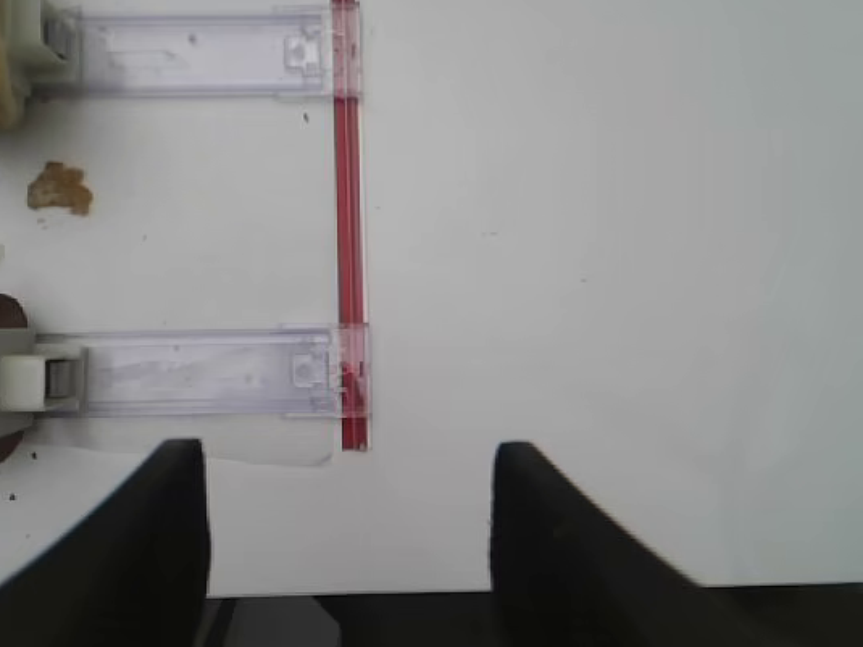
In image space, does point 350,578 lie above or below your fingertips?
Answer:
Below
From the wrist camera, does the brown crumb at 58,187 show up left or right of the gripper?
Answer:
Left
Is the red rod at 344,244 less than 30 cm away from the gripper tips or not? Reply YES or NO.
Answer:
YES
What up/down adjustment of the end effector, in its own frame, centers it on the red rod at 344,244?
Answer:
Down by 37 mm
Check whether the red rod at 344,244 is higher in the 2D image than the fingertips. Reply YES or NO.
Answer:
YES
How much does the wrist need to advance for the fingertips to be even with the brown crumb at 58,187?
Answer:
214 mm
